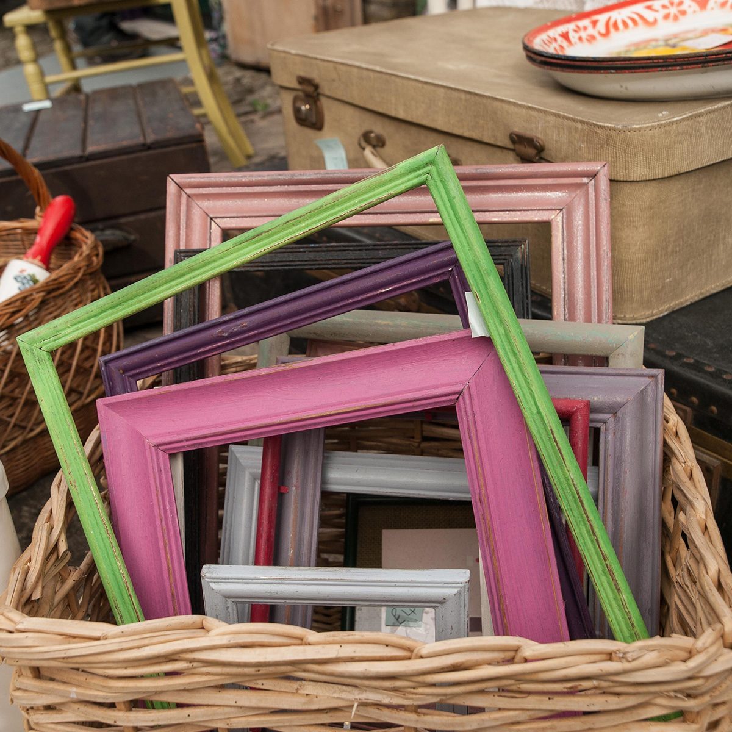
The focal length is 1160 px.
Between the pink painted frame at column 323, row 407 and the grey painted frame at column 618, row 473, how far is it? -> That's roughly 24.6 cm.
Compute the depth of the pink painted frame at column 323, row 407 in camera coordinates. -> About 84.2 cm from the camera.
